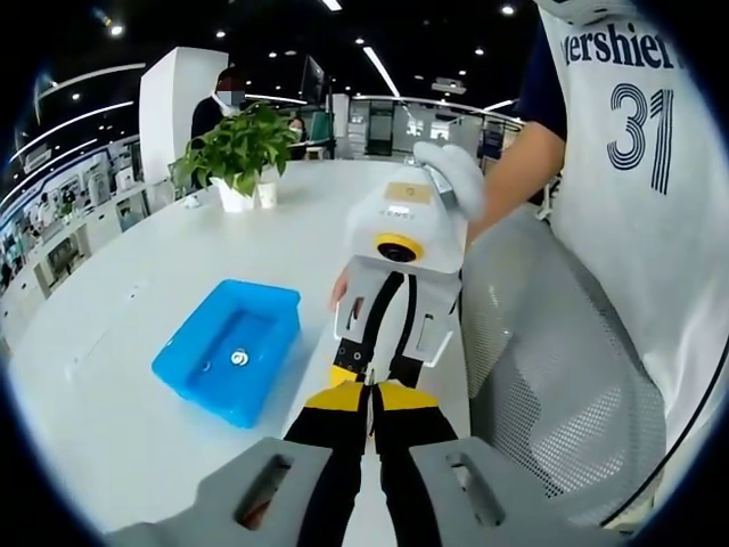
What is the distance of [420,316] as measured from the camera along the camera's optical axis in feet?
0.55

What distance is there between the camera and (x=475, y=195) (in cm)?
12.2

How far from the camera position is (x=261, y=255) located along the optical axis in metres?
0.45

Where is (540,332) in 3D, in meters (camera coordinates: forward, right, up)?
(0.220, 0.196, -0.065)

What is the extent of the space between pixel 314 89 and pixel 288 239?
1.60 metres

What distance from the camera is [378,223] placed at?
4.81 inches

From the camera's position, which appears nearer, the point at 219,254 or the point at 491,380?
the point at 491,380

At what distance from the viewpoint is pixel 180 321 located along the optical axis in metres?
0.28

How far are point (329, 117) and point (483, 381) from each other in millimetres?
1948

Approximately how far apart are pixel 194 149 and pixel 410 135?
5888 mm

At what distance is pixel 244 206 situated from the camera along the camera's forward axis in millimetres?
673

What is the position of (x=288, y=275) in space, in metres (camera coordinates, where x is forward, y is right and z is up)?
(0.397, -0.137, 0.001)

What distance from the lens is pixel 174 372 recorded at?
18.7 cm

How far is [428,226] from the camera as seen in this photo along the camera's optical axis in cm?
11.7

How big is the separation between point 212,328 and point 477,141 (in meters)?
6.45

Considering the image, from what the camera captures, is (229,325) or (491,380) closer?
(491,380)

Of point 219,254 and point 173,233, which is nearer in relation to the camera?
point 219,254

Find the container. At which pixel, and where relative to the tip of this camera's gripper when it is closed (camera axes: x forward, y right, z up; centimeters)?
[275,309], offset (17.7, -12.5, 1.5)
